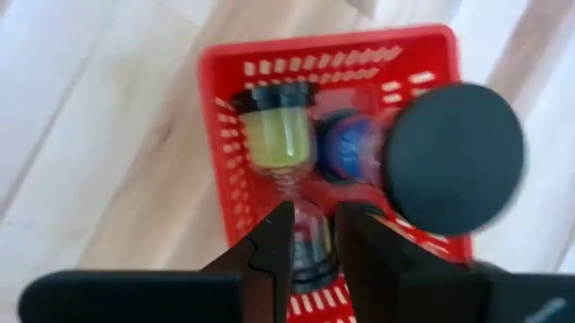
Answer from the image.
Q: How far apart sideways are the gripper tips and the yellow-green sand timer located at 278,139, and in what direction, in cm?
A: Left by 1.4 cm.
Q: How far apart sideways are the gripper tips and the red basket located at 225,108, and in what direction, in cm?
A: Left by 3.9 cm.
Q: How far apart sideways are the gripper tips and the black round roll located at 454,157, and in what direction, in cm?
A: Right by 3.3 cm.
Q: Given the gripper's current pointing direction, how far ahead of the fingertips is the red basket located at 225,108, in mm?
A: Approximately 37 mm.
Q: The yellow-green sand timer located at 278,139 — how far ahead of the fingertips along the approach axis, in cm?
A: Approximately 2.9 cm.
